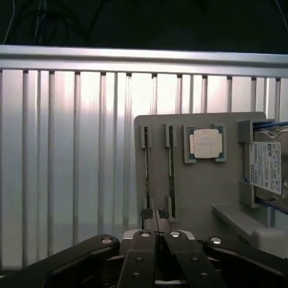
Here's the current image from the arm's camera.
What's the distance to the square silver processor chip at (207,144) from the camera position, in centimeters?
35.5
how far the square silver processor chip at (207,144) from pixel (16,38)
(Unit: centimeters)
118.8
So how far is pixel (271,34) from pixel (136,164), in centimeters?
121.4
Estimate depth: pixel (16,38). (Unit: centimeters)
114.3
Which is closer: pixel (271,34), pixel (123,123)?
pixel (123,123)
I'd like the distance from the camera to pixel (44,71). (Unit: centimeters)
36.9
